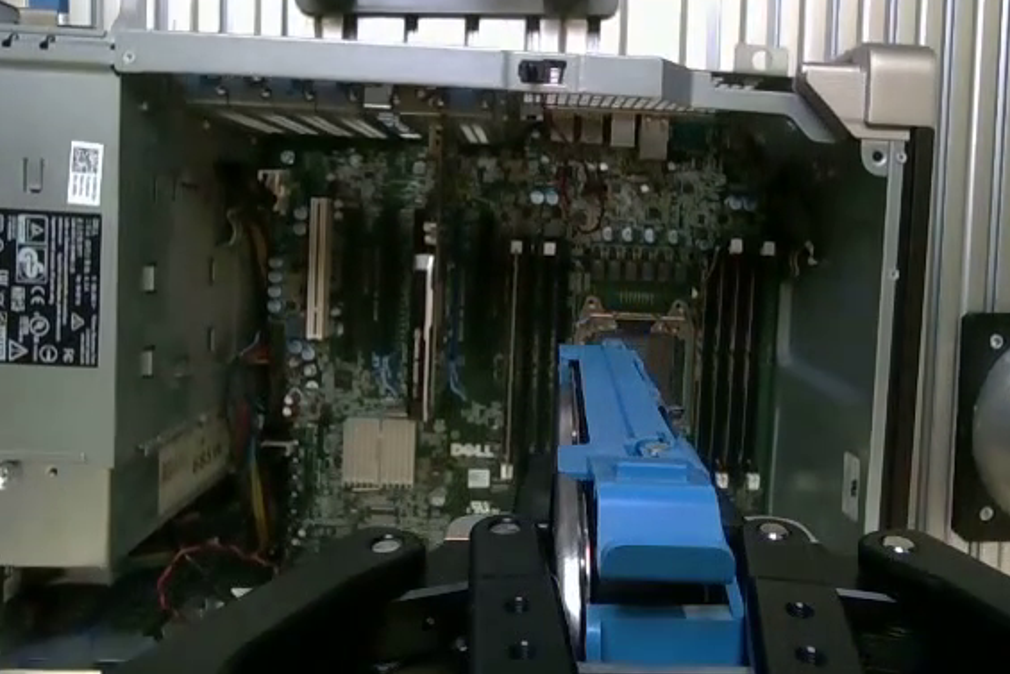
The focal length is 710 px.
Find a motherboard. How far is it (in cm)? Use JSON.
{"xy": [437, 263], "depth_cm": 38.1}
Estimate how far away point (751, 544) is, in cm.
10.8
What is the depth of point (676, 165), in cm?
44.9
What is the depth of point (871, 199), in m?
0.33
